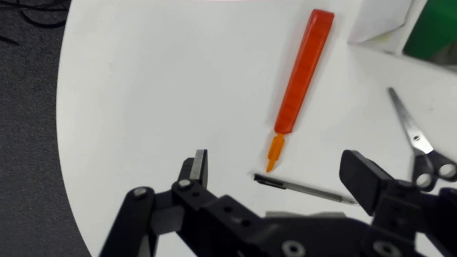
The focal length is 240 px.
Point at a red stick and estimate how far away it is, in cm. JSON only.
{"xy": [299, 85], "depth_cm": 26.5}
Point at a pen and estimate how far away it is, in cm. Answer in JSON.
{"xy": [309, 190], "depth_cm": 32.8}
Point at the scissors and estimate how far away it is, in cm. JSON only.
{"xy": [423, 144], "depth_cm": 28.4}
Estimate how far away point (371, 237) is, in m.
0.074
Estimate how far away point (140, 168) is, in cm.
35.2
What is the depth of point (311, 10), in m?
0.246
